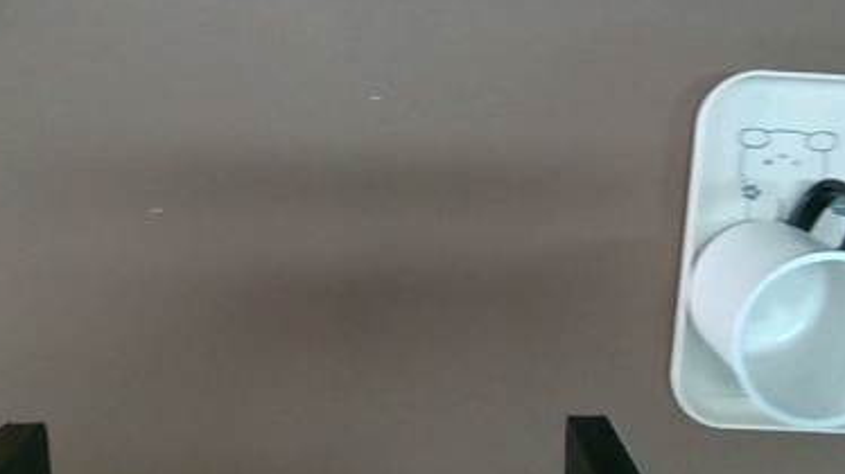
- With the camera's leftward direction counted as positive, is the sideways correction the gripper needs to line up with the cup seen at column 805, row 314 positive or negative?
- Negative.
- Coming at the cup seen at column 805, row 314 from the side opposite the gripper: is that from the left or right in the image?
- Right.
